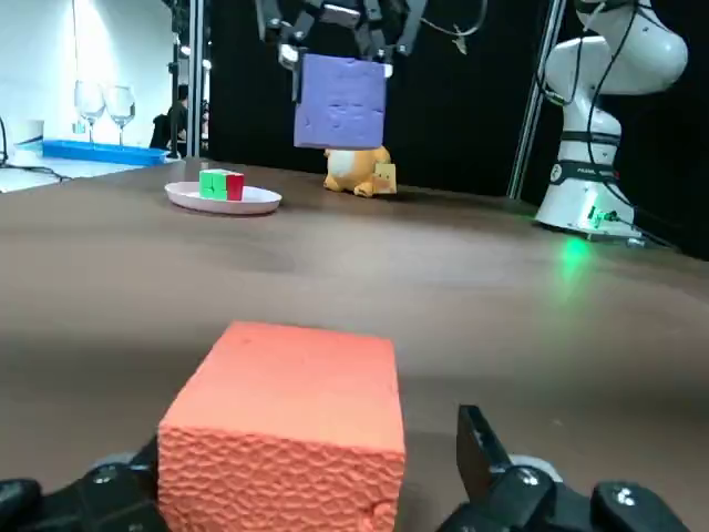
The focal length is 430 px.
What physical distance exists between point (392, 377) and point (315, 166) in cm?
144.4

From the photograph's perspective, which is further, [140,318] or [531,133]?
[531,133]

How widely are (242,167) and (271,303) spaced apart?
1143 millimetres

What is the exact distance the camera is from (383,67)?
348 millimetres

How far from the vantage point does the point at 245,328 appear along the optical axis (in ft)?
0.507

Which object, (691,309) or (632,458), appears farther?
(691,309)

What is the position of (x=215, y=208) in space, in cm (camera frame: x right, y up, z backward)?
(-20.7, 9.3, -63.2)

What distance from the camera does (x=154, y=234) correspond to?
485 millimetres

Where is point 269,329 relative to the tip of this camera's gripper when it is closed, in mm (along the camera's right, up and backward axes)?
(-23, 30, -1)

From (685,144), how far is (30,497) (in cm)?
109.6

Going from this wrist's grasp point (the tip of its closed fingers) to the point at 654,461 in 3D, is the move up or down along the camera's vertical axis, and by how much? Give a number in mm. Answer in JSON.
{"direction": "down", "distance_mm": 42}

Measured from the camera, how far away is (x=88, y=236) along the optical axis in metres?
0.444

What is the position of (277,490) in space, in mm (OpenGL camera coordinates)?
(-20, -54, -106)

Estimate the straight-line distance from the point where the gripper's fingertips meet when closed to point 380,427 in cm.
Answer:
4.8

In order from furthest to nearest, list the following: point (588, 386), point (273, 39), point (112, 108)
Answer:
1. point (112, 108)
2. point (273, 39)
3. point (588, 386)

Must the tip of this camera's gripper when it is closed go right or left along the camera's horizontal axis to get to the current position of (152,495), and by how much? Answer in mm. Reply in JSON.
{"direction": "left", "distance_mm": 43}

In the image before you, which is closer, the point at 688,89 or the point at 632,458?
the point at 632,458

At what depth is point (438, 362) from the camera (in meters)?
0.280

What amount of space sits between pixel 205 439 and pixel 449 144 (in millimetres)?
1556

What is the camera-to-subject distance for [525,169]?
1547mm

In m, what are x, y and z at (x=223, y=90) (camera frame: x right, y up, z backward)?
(-0.443, 0.605, -1.423)

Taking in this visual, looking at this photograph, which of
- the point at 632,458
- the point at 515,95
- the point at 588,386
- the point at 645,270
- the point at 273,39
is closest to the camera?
the point at 632,458

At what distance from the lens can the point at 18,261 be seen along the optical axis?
1.163ft

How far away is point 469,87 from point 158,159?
3.388 ft

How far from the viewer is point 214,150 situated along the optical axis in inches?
58.28

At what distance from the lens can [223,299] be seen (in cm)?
33.3

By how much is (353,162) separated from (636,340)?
30.90 inches
